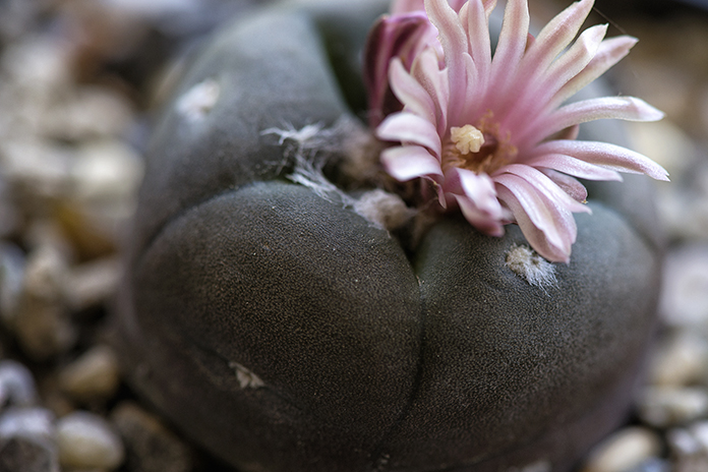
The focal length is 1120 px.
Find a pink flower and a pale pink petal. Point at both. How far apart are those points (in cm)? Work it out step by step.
Pink flower: at (508, 117), depth ≈ 8.6 cm
Pale pink petal: at (585, 116), depth ≈ 8.3 cm
Gap across the image ≈ 0.5 cm
Depth gap = 8.6 - 8.3 = 0.3 cm
Total distance = sqrt(gap across the image^2 + depth gap^2) = sqrt(0.5^2 + 0.3^2) = 0.6 cm
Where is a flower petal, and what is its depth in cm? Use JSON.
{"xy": [599, 158], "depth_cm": 8.2}
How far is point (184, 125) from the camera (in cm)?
9.4
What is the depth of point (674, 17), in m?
0.151
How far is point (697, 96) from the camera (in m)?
0.147
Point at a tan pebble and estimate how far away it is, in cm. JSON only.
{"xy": [92, 375], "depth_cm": 10.6}
